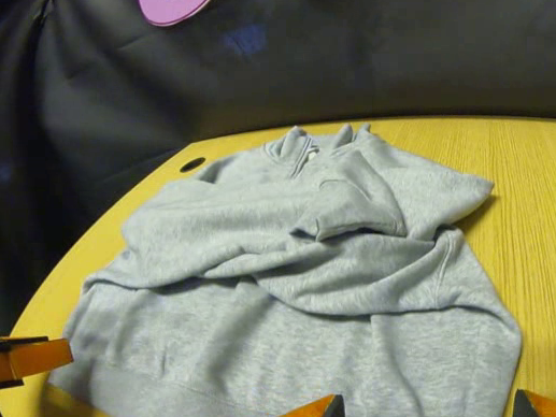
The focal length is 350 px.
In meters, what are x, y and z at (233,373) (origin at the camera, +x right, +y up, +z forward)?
(-0.041, -0.127, 0.224)

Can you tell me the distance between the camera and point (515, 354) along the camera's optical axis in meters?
0.15

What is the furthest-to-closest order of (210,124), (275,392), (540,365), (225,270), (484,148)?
(210,124), (484,148), (225,270), (275,392), (540,365)

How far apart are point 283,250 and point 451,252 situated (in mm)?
134

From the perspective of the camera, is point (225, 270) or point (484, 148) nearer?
point (225, 270)

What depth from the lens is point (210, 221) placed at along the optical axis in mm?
338

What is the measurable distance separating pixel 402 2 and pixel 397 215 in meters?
0.43

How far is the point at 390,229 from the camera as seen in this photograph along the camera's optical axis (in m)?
0.25

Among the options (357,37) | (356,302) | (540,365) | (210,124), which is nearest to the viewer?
(540,365)

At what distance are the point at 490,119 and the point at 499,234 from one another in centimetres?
32.7

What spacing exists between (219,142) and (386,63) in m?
0.40

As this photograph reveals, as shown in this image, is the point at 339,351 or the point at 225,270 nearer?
the point at 339,351

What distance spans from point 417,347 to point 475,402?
0.06m

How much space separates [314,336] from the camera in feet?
0.75

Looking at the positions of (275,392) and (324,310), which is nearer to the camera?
(275,392)

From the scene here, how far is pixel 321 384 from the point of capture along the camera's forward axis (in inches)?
7.58

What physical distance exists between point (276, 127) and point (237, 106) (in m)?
0.10

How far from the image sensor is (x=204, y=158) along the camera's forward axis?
70.9 cm

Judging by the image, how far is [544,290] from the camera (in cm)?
18.7

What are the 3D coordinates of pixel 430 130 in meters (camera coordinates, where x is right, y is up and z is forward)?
(0.227, 0.146, 0.496)

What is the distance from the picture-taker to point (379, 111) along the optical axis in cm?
58.6

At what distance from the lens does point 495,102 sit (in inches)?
18.29

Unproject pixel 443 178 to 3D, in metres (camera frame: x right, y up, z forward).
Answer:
(0.154, 0.035, 0.302)
